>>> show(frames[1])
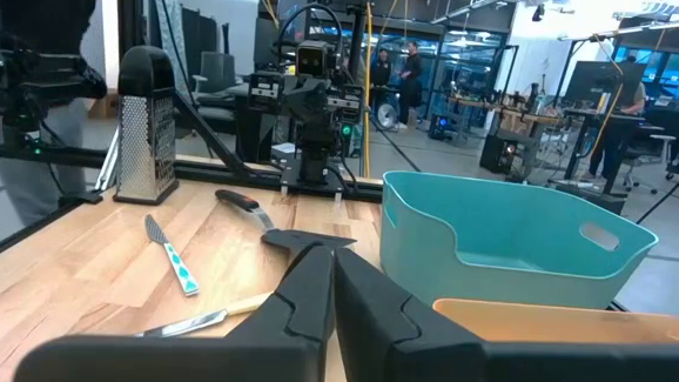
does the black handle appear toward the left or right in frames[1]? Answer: Left.
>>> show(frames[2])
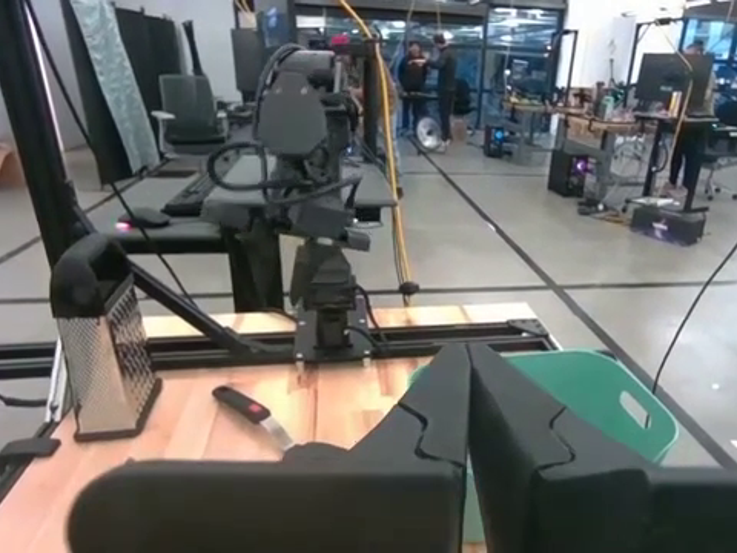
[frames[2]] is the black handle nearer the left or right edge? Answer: Left.
